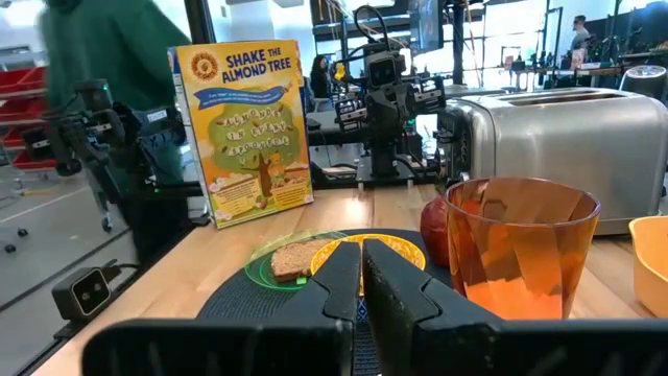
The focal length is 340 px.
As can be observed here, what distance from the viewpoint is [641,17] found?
12.866ft

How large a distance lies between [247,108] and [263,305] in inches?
13.68

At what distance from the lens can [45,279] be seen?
225.2 centimetres

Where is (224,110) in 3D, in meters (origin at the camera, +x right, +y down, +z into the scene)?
(-0.179, -0.136, 0.571)

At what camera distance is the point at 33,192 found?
379.8cm

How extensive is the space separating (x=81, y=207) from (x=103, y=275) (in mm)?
4001

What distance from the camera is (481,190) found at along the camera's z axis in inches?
9.92

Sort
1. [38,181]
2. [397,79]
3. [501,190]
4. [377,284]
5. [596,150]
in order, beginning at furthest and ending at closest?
1. [38,181]
2. [397,79]
3. [596,150]
4. [501,190]
5. [377,284]

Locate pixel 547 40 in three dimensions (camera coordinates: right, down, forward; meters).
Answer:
(2.878, -2.001, 4.461)

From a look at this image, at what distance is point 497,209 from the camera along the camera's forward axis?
251mm

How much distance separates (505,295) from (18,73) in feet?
17.833

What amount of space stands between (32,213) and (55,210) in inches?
8.30

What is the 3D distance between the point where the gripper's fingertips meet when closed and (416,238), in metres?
0.420

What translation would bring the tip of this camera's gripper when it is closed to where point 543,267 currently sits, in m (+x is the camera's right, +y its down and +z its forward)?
(0.108, 0.025, 0.079)

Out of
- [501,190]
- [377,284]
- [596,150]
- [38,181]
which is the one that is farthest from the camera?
[38,181]

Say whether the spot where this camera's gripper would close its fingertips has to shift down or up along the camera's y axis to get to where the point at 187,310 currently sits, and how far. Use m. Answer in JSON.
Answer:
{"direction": "down", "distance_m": 0.124}

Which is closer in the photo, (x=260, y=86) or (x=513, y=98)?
(x=513, y=98)

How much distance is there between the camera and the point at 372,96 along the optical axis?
0.547 m

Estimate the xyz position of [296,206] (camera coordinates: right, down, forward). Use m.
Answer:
(-0.069, 0.031, 0.688)

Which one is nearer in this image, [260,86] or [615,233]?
[615,233]

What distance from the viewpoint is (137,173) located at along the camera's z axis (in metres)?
0.831

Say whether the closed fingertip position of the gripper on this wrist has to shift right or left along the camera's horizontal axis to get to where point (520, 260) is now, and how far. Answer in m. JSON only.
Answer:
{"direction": "right", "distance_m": 0.097}

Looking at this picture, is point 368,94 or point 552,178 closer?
point 552,178

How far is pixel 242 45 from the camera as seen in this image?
56.1 centimetres

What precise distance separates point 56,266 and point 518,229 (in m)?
3.097

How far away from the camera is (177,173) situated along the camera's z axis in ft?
3.005

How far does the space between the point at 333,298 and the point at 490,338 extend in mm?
32
